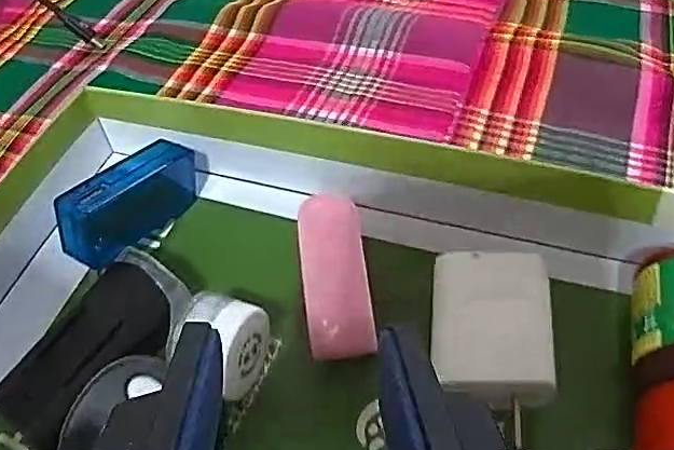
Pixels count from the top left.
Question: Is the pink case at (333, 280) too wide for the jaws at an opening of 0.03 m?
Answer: No.

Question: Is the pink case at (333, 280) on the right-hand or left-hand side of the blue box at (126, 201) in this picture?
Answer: Right.

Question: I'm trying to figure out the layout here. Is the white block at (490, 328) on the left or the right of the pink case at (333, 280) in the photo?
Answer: Right.

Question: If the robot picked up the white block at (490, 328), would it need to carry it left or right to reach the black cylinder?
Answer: Left.

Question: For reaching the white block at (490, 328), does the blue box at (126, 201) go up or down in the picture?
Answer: Down.

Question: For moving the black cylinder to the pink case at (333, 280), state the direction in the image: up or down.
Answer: Up.

